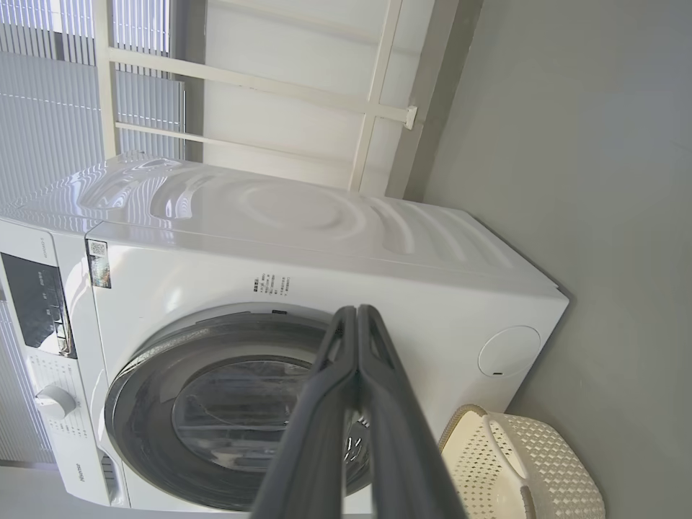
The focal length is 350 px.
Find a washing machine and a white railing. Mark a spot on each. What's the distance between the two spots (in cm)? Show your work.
Washing machine: pixel (182, 265), depth ~ 42.8 cm
White railing: pixel (111, 55), depth ~ 90.8 cm
Difference in the image plane ~ 68.9 cm
Depth difference = 90.8 - 42.8 = 48.0 cm
Total distance = sqrt(difference in the image plane**2 + depth difference**2) = sqrt(68.9**2 + 48.0**2) = 84.0 cm
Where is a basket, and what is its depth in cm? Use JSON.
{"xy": [495, 478], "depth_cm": 63.4}
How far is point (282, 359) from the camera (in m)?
0.49
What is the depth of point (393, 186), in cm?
119.4
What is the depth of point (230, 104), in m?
1.04
